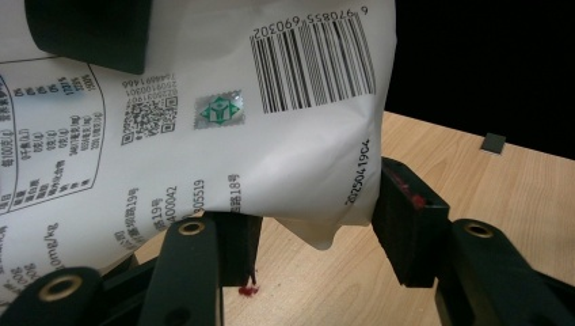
[request] Is it the case that point x=247, y=292 is closer to the camera than point x=242, y=239?
[reply] Nope.
[request] Judging from the image, how far is point x=247, y=292 from point x=96, y=235? (in cm) Roughly is fine. Number only.
[reply] 15
[request] distance from point x=389, y=287 to point x=23, y=218? (in cm) Roughly is fine. Number only.
[reply] 20
[request] Is point x=299, y=75 nearer the camera than point x=389, y=287 is?
[reply] Yep.
[request] In three-dimensional space, how far apart are point x=242, y=239 and point x=316, y=129? (in cm) Roughly is fine. Number only.
[reply] 3
[request] Could you estimate how far point x=316, y=129 is from the camera? (in cm) Roughly is fine. Number only.
[reply] 7
[request] Depth estimate for point x=96, y=235, please. (in cm) Roughly is fine. Number only.
[reply] 7
